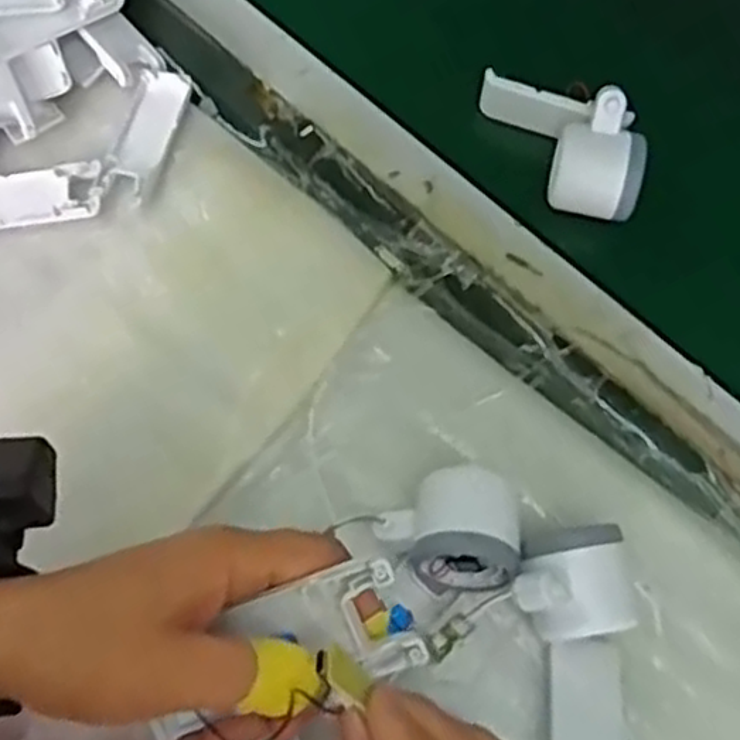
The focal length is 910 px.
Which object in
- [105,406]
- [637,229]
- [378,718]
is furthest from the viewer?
[637,229]

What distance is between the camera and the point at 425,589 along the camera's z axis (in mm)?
543

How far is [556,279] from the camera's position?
0.60 meters

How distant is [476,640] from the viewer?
21.93 inches

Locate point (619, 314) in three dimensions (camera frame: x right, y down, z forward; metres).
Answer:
(0.163, -0.037, 0.595)

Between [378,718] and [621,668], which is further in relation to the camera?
[621,668]

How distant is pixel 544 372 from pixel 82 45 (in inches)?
15.48

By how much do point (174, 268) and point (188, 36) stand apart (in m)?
0.18

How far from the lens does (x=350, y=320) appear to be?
584 mm

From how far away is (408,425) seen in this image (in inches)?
22.48

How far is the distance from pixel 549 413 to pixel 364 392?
0.382 feet

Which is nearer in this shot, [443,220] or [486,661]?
[486,661]

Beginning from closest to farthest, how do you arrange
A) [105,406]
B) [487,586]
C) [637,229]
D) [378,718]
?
[378,718], [487,586], [105,406], [637,229]

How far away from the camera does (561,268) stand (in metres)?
0.60

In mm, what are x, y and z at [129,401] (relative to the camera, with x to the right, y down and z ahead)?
(-150, 18, 574)

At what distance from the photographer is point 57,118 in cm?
62.4

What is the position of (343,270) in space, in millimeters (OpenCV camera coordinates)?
(-17, -66, 593)

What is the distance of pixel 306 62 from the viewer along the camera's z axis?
2.120ft

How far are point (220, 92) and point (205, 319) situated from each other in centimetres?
17.4

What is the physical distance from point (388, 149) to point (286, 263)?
11.4 centimetres

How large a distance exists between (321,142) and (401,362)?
0.17 metres

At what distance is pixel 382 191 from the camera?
2.033 ft

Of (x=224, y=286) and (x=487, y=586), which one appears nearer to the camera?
(x=487, y=586)
